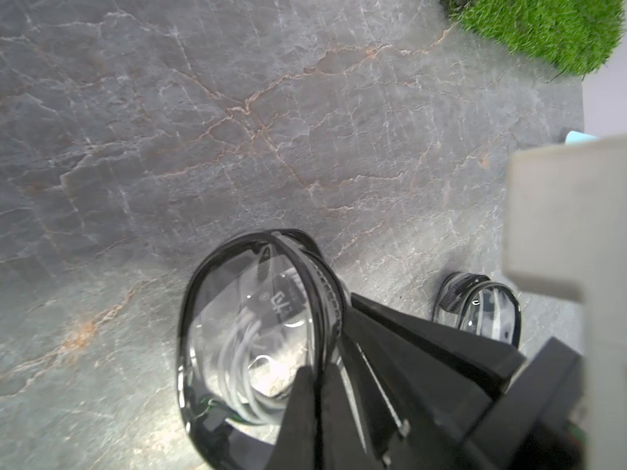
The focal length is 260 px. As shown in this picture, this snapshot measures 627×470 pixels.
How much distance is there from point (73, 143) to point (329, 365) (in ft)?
0.521

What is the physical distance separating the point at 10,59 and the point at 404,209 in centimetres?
26.3

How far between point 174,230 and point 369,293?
15.6 cm

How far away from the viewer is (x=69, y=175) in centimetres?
13.2

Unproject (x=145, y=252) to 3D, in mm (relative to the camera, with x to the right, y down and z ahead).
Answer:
(-95, 9, 148)

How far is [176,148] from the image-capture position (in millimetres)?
154

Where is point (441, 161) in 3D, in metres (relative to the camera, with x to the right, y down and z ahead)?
(0.130, -0.070, 0.269)

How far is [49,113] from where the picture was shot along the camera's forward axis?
0.128 metres

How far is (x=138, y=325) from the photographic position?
0.482ft

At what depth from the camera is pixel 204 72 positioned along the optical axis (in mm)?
161

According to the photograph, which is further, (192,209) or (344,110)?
(344,110)

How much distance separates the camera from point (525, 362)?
0.082m

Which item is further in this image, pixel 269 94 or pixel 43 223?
pixel 269 94

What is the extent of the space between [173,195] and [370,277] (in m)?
0.160

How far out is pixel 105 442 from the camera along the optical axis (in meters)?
0.141

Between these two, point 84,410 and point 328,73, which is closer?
point 84,410

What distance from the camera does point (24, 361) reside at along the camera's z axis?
4.92 inches
